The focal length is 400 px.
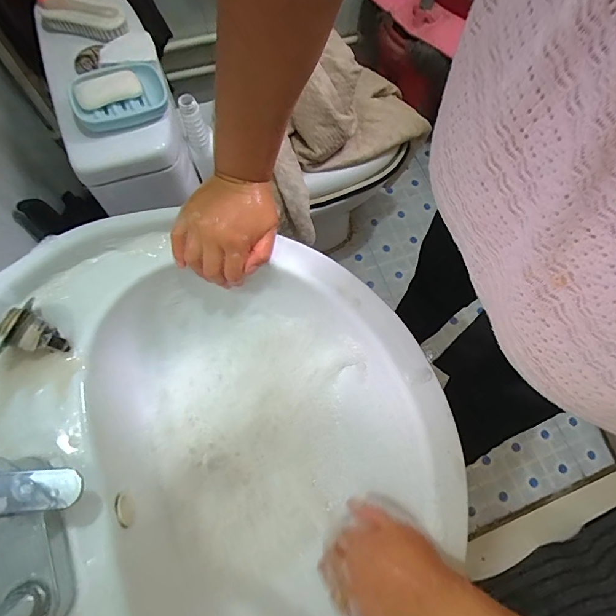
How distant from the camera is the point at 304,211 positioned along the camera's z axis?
2.704ft

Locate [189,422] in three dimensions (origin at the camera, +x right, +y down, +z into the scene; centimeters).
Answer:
(-14.4, 13.9, 48.5)

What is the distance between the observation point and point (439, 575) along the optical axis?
0.987 feet

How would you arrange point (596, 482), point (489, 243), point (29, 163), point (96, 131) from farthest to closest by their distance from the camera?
point (596, 482) > point (29, 163) > point (96, 131) > point (489, 243)

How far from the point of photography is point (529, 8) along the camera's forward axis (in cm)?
16.9

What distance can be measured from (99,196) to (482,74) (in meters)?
0.587

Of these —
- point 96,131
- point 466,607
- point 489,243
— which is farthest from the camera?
point 96,131

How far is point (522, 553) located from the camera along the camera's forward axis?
1023 mm

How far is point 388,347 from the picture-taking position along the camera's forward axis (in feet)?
1.360

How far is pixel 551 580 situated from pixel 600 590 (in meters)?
0.128

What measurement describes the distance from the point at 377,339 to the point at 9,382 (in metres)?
0.357

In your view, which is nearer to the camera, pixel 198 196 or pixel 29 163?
pixel 198 196

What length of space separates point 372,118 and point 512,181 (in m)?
0.751

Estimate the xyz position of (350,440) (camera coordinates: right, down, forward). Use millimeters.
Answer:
(50, 156, 464)

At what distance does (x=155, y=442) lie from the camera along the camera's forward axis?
0.470 meters

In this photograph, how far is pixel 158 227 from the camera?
1.392 feet

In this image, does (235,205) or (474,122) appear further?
(235,205)

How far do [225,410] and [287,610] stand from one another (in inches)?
8.69

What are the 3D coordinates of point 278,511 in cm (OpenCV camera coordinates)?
(-3.4, 23.6, 45.7)

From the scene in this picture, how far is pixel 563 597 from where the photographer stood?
1002 mm

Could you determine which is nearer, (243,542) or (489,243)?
(489,243)

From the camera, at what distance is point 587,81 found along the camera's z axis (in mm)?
158

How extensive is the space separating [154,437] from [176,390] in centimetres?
5.8
